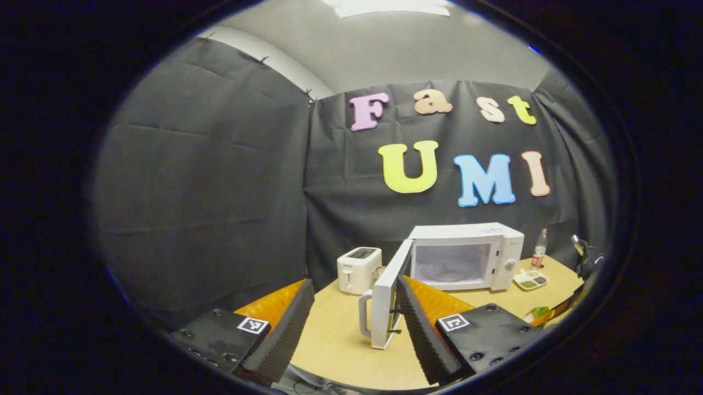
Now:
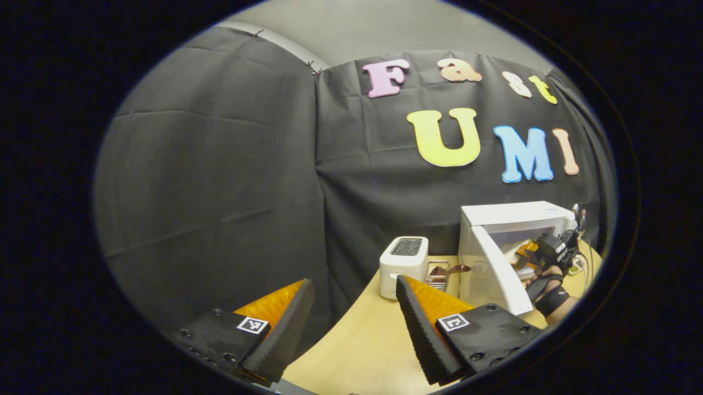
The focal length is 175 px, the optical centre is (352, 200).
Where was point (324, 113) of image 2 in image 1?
[314, 142]
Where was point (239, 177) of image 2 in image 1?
[243, 192]
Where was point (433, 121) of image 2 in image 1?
[399, 153]
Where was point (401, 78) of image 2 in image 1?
[379, 112]
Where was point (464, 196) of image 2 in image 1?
[421, 217]
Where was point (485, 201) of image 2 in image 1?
[440, 222]
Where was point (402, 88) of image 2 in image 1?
[379, 122]
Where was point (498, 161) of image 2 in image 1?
[455, 187]
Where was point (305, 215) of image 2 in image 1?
[290, 226]
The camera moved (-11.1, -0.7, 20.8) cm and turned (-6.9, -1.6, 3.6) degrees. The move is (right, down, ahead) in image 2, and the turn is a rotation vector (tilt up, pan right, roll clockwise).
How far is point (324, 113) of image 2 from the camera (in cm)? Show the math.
Match in image 1: (314, 142)
Lens distortion: too large to triangulate
Depth by eye ≈ 92.0 cm
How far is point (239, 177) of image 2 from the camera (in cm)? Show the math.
Match in image 1: (243, 192)
Lens distortion: too large to triangulate
Depth by eye ≈ 52.7 cm
